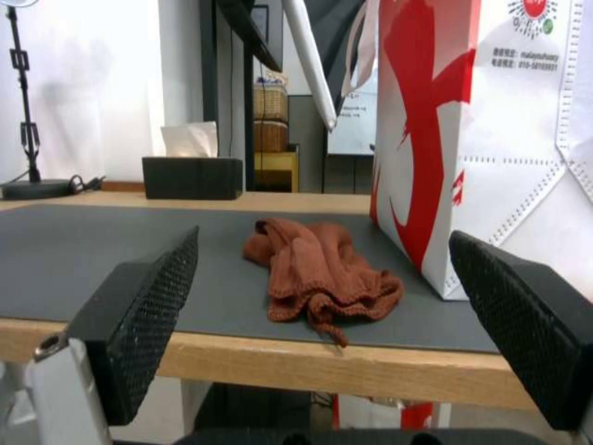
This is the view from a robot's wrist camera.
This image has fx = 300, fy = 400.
Input: Roughly how much farther back than the point at 138,19 is the point at 260,148? In inches, please. Use a full sentence.
Output: From the camera, the point at 260,148 is more distant than the point at 138,19 by 55.9 inches.
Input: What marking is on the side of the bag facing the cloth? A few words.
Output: Large red brushstroke-like design
Input: ok so the black tissue box at 192,177 and the point at 129,352, which one is further away from the camera in this shot
Use a full sentence.
Output: Comparing the point at 129,352 and the black tissue box at 192,177, the more distant object is the black tissue box at 192,177.
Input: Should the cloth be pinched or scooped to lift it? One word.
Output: Pinched
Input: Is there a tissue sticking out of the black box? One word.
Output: Yes
